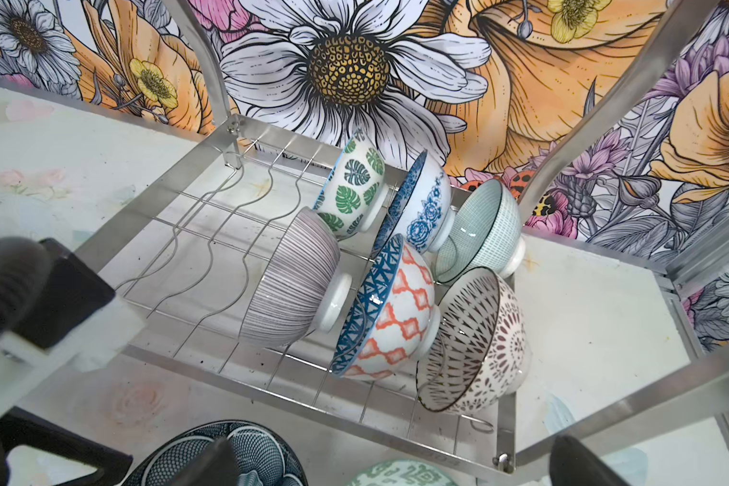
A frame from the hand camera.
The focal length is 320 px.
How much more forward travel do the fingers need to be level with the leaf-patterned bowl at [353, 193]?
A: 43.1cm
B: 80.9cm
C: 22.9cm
C: 22.9cm

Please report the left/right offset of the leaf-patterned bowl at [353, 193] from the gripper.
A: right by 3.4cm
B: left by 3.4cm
B: left by 3.4cm

